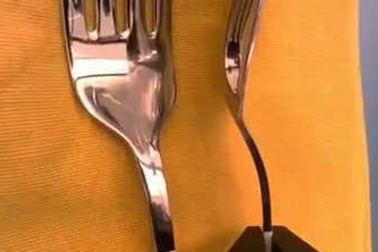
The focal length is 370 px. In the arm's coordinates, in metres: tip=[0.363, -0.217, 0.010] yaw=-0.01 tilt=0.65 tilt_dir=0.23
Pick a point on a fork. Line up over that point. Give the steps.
Fork: pixel (117, 67)
Going straight down, the gripper lands at: (240, 228)
Gap right in the picture ≈ -0.035 m
Gap up in the picture ≈ 0.049 m
Picture right, in the arm's axes = (cos(yaw), sin(yaw)) = (cos(-0.01), sin(-0.01)) = (1.000, -0.010)
Picture up, in the arm's axes = (-sin(yaw), cos(yaw)) = (0.010, 1.000)
Move = gap right · picture right + gap up · picture up = -0.035 · (1.000, -0.010) + 0.049 · (0.010, 1.000) = (-0.035, 0.049) m
Goal = tip + move = (0.363, -0.217) + (-0.035, 0.049) = (0.328, -0.168) m
Length of the move = √((-0.035)² + 0.049²) = 0.060 m
Lined up to begin with (within 0.02 m)? 0.060 ≥ 0.02, so no
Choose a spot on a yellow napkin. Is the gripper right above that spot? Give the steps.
Yellow napkin: pixel (33, 171)
Going straight down, the gripper lands at: (240, 228)
Gap right in the picture ≈ -0.057 m
Gap up in the picture ≈ 0.025 m
Picture right, in the arm's axes = (cos(yaw), sin(yaw)) = (cos(-0.01), sin(-0.01)) = (1.000, -0.010)
Picture up, in the arm's axes = (-sin(yaw), cos(yaw)) = (0.010, 1.000)
Move = gap right · picture right + gap up · picture up = -0.057 · (1.000, -0.010) + 0.025 · (0.010, 1.000) = (-0.057, 0.026) m
Goal = tip + move = (0.363, -0.217) + (-0.057, 0.026) = (0.306, -0.191) m
Length of the move = √((-0.057)² + 0.026²) = 0.063 m
Lined up (within 0.02 m)? 0.063 ≥ 0.02, so no
